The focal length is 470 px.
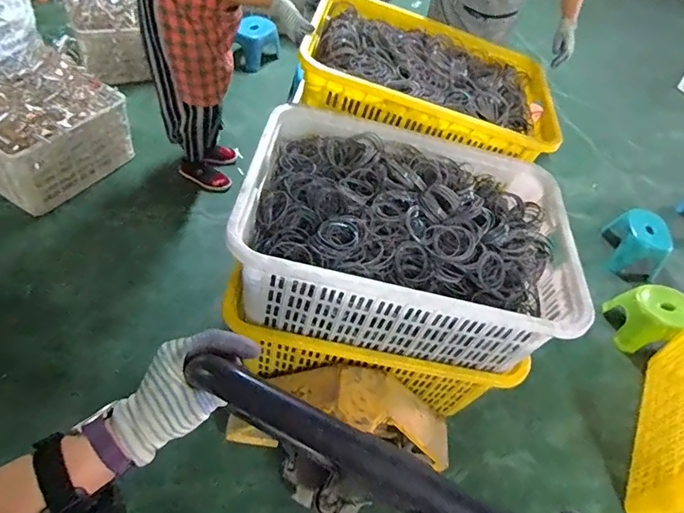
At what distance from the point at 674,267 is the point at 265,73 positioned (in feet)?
7.63

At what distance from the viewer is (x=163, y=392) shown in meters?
0.41

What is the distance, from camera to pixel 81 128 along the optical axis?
186.0 centimetres

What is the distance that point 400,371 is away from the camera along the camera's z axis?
124.2 centimetres

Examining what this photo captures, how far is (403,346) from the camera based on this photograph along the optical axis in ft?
3.71

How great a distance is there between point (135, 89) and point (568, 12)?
201.9cm

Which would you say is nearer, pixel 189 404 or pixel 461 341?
pixel 189 404

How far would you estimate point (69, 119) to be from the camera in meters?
1.85

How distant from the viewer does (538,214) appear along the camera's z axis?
1240 millimetres

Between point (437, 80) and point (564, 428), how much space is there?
4.096 feet

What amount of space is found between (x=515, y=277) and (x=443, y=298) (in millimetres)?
255

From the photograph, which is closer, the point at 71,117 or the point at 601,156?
the point at 71,117

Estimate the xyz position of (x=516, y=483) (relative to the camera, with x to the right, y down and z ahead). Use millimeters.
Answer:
(543, 708, 1464)

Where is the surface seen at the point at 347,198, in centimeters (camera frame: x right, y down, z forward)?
(1.3, -13.9, 113.8)

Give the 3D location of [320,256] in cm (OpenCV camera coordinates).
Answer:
(-4.8, -0.1, 104.3)

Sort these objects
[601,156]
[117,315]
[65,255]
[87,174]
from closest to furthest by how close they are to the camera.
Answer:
[117,315], [65,255], [87,174], [601,156]

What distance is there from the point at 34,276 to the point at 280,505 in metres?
1.22

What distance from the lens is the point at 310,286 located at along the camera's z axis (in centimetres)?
99.5

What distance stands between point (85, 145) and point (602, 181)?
8.124 feet

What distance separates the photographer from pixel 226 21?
62.26 inches

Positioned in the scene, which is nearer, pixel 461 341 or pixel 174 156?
pixel 461 341

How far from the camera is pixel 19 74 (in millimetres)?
1695

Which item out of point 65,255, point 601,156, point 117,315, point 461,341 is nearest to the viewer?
point 461,341
